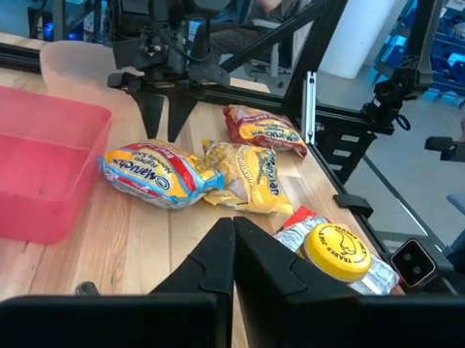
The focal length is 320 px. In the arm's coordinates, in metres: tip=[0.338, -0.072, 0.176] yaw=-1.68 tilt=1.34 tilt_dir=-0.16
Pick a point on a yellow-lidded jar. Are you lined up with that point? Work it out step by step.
Yellow-lidded jar: pixel (333, 249)
Spot straight below the gripper: below the image
Offset right in the image ~ 0.102 m
Offset up in the image ~ 0.083 m
Image right, in the arm's axes = (cos(yaw), sin(yaw)) = (cos(-1.68), sin(-1.68)) = (-0.109, -0.994)
Image up, in the arm's axes = (-sin(yaw), cos(yaw)) = (0.994, -0.109)
Move = offset right * image right + offset up * image up = 0.102 * (-0.109, -0.994) + 0.083 * (0.994, -0.109) = (0.071, -0.110) m
Goal = tip + move = (0.338, -0.072) + (0.071, -0.110) = (0.409, -0.182) m
Length of the move = sqrt(0.071**2 + (-0.110)**2) = 0.131 m
Lined up (within 0.02 m)? 0.131 >= 0.02, so no
